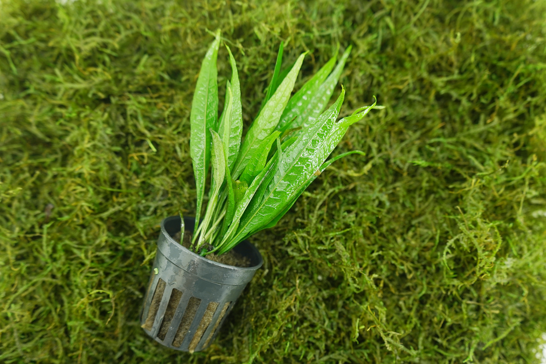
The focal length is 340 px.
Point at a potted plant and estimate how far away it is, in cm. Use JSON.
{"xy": [239, 192], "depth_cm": 15.0}
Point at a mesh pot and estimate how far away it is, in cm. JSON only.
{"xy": [192, 291], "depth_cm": 15.3}
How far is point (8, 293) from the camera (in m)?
0.187
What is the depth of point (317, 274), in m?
0.188
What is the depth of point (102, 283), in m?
0.187
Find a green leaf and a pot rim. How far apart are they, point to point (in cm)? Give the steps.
Green leaf: at (204, 119), depth ≈ 16.0 cm
Pot rim: at (204, 258), depth ≈ 14.6 cm
Gap in the image plane ≈ 6.3 cm
Depth gap = 16.0 - 14.6 = 1.4 cm
Total distance = sqrt(gap in the image plane^2 + depth gap^2) = sqrt(6.3^2 + 1.4^2) = 6.5 cm
